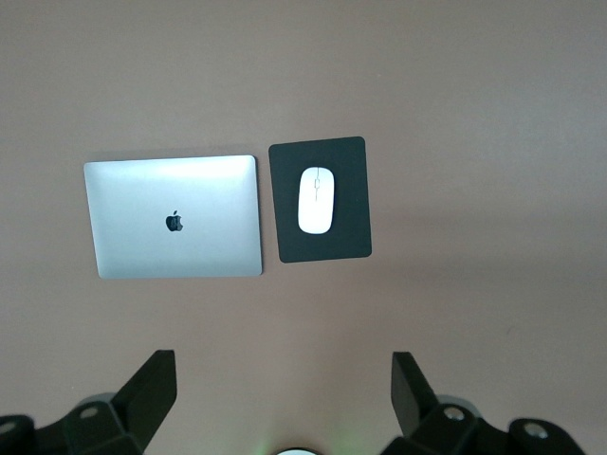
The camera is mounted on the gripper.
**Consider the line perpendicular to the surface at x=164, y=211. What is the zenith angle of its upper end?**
0 deg

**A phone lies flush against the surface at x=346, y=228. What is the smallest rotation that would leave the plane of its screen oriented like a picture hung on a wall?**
90 deg

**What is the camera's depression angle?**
80 deg

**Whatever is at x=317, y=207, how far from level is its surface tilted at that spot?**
1 deg

